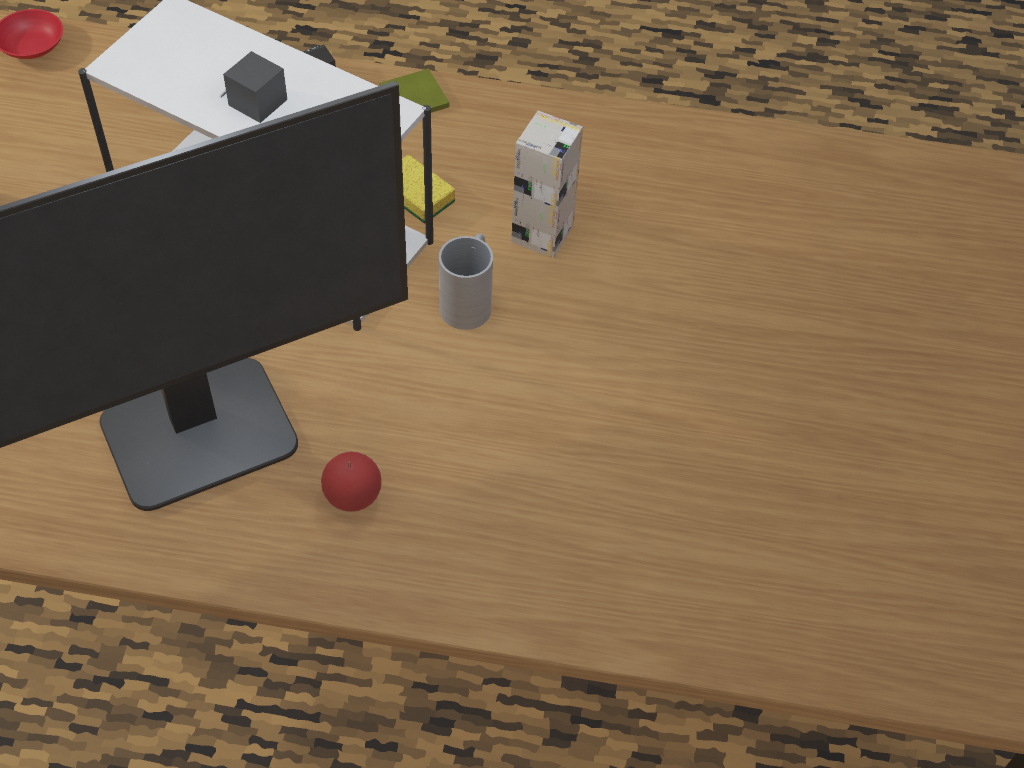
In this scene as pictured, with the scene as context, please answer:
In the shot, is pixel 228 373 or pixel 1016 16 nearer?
pixel 228 373

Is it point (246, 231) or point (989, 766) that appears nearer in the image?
point (246, 231)

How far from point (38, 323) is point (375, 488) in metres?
0.443

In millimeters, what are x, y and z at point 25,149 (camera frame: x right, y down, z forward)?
(-716, -345, 2147)

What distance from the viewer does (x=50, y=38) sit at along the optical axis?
228.0 cm

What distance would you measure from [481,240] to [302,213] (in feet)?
1.147

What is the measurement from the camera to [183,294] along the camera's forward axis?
164.6 centimetres

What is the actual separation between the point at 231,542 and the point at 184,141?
681 mm

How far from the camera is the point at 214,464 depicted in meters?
1.830

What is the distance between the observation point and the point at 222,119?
1833 millimetres

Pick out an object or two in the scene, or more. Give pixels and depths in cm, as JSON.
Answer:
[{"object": "monitor", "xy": [198, 289], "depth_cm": 165.1}, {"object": "mug", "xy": [465, 293], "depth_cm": 191.4}]

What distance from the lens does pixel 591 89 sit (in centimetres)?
320.3

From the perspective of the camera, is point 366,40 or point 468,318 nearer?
point 468,318

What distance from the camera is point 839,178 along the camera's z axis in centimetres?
216.3

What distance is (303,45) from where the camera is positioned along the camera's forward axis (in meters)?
3.257

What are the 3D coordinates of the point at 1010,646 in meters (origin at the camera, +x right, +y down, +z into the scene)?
(0.591, 0.311, 1.728)

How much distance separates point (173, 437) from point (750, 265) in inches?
32.62

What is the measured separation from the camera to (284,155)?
1.553 m
